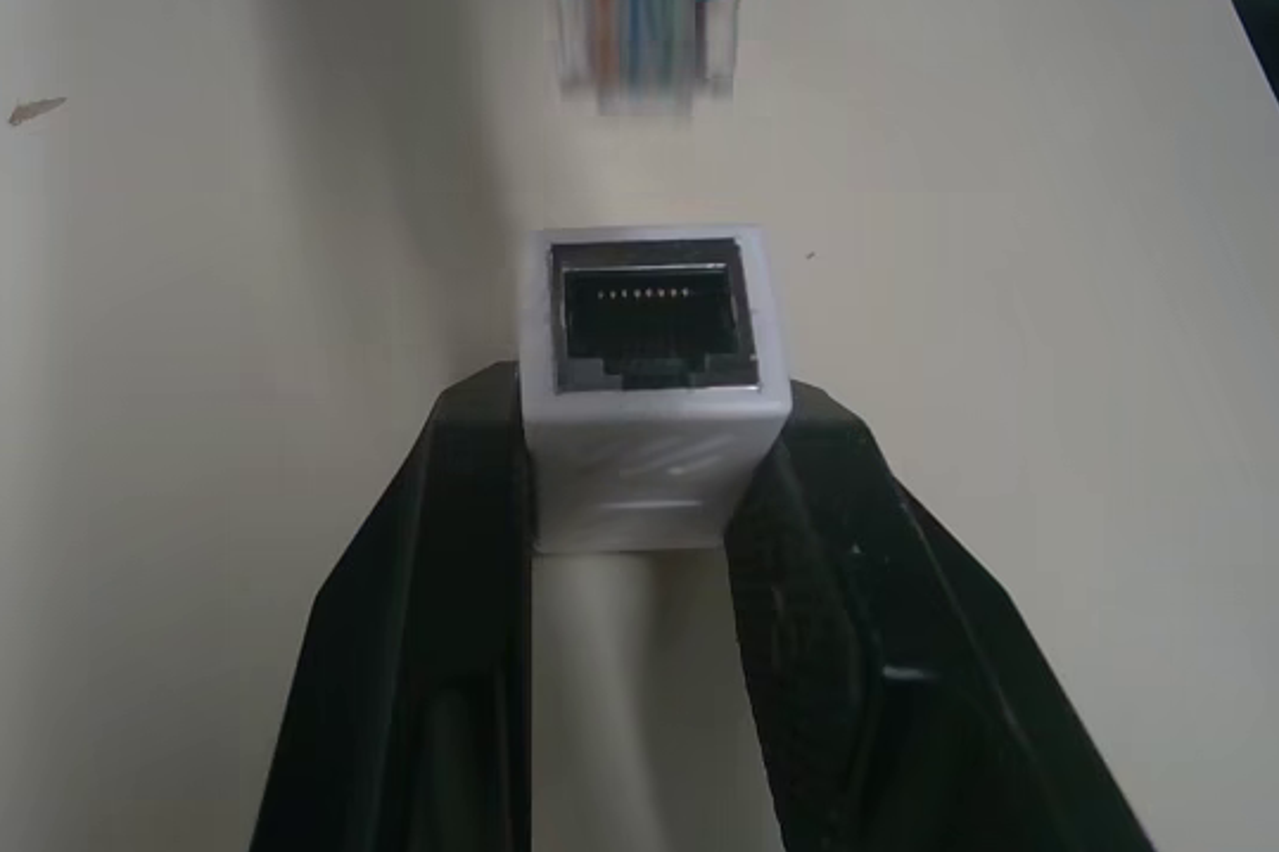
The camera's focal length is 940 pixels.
**Question:** Give your best guess for how wide the white coupler at pixel (651, 378) is.
**Answer:** 2.1 cm

**Question:** So how far away from us is the white coupler at pixel (651, 378) in this picture?
A: 7.5 cm
B: 4.1 cm
**Answer:** A: 7.5 cm

